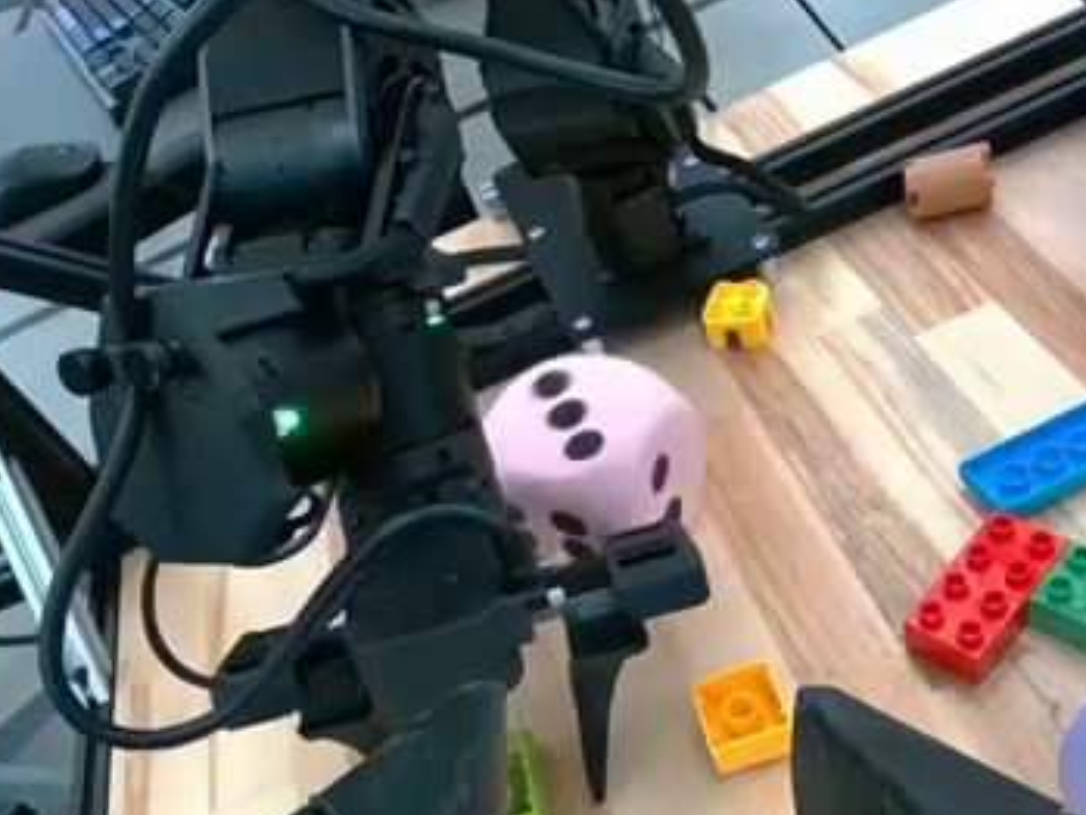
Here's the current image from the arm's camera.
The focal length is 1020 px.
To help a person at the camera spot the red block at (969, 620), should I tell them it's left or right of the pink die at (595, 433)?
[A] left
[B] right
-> B
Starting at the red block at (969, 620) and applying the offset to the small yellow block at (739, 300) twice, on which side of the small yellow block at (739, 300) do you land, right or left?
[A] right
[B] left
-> B
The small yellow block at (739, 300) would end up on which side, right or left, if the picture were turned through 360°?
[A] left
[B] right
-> B
